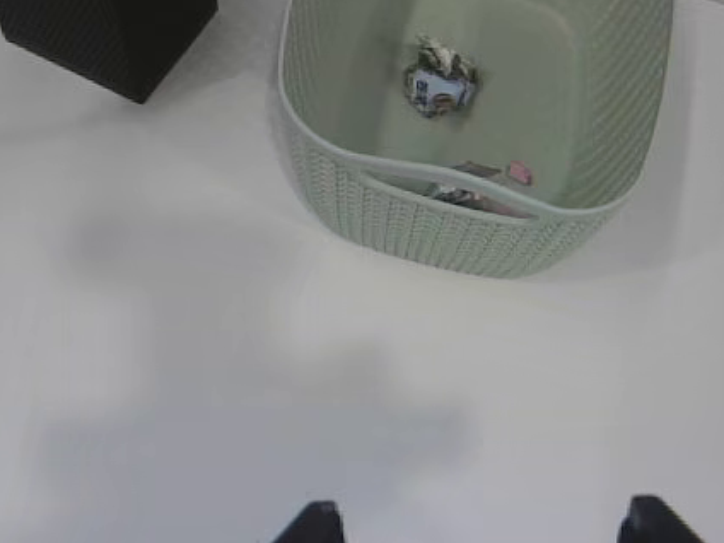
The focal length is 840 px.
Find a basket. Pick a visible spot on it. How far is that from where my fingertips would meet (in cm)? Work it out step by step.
Where the fingertips would meet: pixel (478, 522), depth: about 12.1 cm
Basket: pixel (569, 45), depth: about 46.3 cm
Ahead = object depth - fingertip depth = 46.3 - 12.1 = 34.2 cm
Right of the fingertips: about 4.7 cm
Down from the fingertips: about -19.1 cm
Distance = sqrt(ahead^2 + right^2 + down^2) = sqrt(34.2^2 + 4.7^2 + (-19.1)^2) = 39.5 cm
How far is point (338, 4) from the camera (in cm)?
40.7
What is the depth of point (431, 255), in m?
0.38
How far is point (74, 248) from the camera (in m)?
0.37
